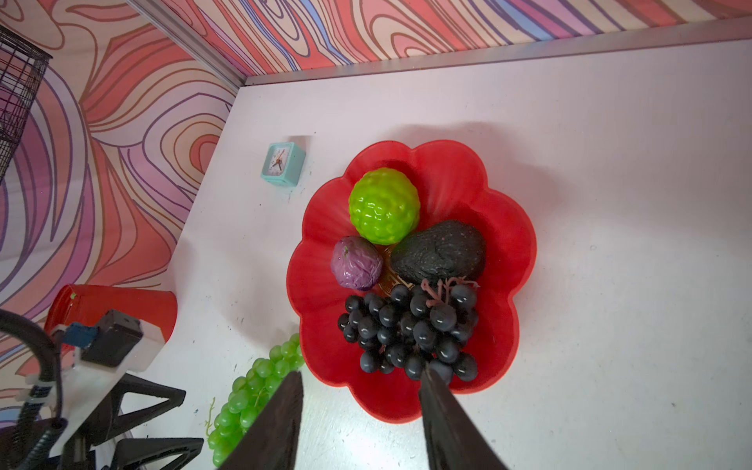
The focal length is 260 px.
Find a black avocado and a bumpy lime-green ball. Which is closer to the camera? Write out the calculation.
Black avocado: pixel (442, 252), depth ≈ 23.5 cm
Bumpy lime-green ball: pixel (385, 203), depth ≈ 26.3 cm
Depths: 23.5 < 26.3
Answer: black avocado
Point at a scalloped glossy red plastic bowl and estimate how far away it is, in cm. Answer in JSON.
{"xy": [442, 167], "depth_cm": 27.3}
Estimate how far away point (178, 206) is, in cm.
62.5
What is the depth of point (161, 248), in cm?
61.8
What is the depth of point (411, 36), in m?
0.363
